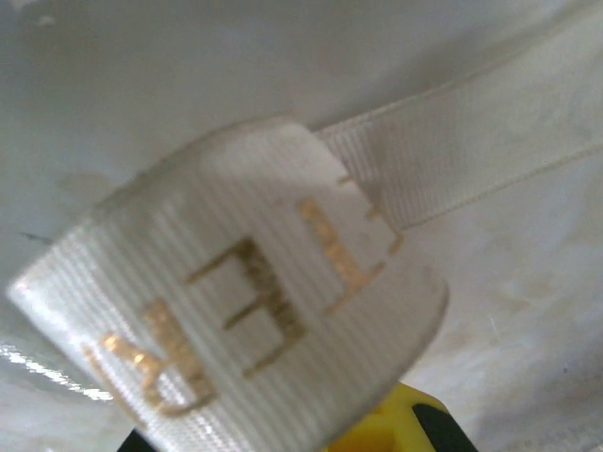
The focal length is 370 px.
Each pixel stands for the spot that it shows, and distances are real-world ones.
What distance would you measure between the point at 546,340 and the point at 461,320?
0.112ft

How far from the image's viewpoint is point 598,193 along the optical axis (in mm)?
61

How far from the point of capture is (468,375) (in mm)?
105

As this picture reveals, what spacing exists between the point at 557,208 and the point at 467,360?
0.05 metres

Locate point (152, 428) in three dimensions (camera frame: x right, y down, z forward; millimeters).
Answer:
(-20, 28, 51)

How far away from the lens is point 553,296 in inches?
3.16

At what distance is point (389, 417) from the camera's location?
0.06 meters

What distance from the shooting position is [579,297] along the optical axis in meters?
0.08

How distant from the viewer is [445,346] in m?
0.09

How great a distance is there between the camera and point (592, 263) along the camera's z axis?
0.07m

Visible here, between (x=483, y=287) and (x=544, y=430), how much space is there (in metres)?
0.14

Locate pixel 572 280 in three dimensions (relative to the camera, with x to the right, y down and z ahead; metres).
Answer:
(0.058, 0.011, 0.077)

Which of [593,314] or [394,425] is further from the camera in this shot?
[593,314]

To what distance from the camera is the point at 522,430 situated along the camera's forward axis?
0.515 ft

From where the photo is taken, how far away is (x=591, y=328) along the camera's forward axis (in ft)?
0.31

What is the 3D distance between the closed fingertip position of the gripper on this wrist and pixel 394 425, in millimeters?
38

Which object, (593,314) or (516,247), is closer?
(516,247)

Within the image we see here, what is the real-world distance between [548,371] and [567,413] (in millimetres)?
58

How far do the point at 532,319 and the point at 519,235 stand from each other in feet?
0.11

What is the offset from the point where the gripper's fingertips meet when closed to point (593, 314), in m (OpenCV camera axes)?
(0.072, -0.013, -0.004)

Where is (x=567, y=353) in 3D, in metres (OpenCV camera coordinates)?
(0.078, 0.036, 0.105)
